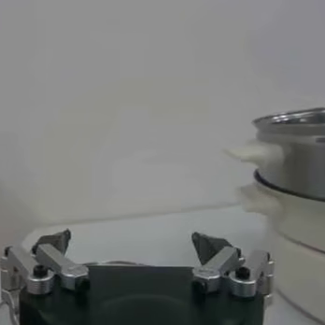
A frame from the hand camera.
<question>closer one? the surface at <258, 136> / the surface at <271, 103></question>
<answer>The surface at <258, 136></answer>
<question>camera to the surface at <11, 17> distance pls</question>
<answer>25.8 inches</answer>
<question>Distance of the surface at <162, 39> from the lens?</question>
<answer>27.1 inches</answer>
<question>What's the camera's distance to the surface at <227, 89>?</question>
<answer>28.1 inches</answer>
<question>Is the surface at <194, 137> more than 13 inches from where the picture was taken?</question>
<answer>Yes</answer>
